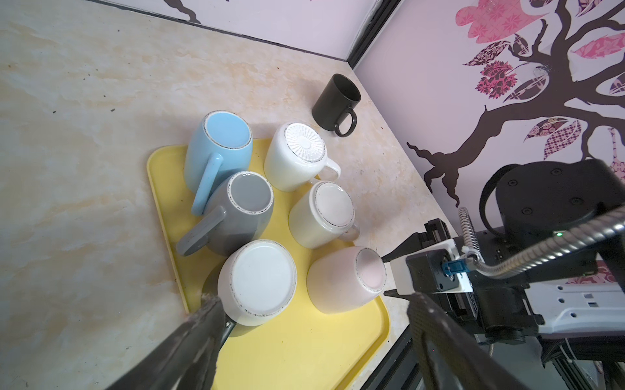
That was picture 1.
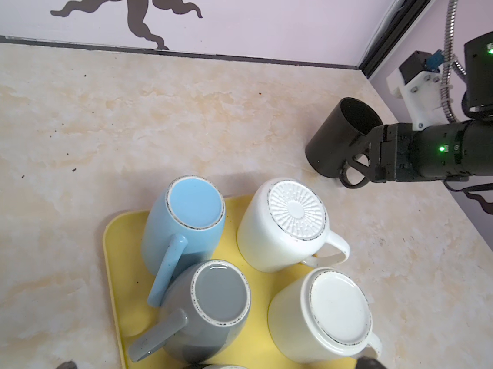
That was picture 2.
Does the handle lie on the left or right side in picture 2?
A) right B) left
B)
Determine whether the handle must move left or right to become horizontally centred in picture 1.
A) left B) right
B)
